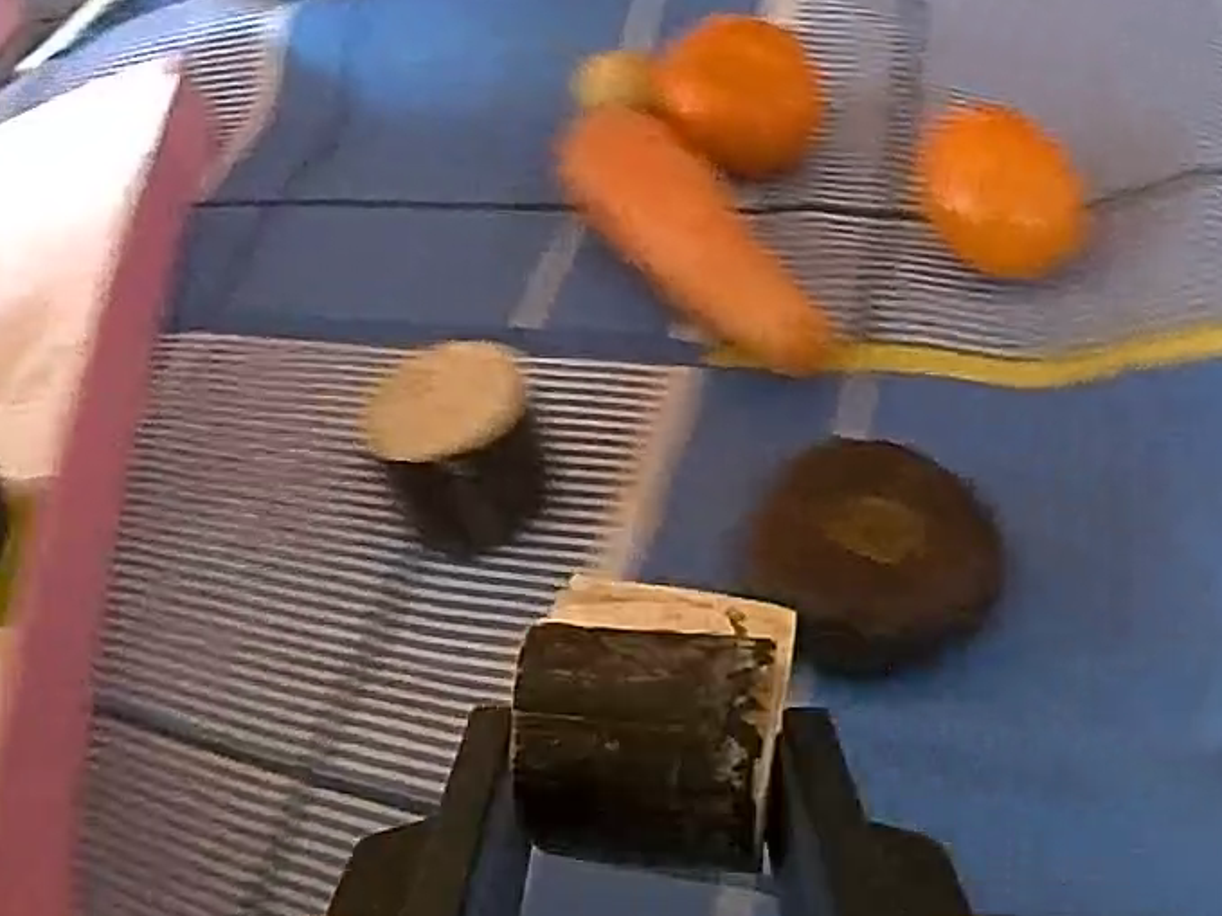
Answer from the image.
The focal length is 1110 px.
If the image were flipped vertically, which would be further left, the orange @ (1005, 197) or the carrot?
the carrot

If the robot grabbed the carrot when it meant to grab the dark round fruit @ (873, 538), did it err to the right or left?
left

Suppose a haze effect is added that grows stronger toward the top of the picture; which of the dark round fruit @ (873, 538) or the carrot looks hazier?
the carrot

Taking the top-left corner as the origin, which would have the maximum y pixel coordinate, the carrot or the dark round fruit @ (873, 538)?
the dark round fruit

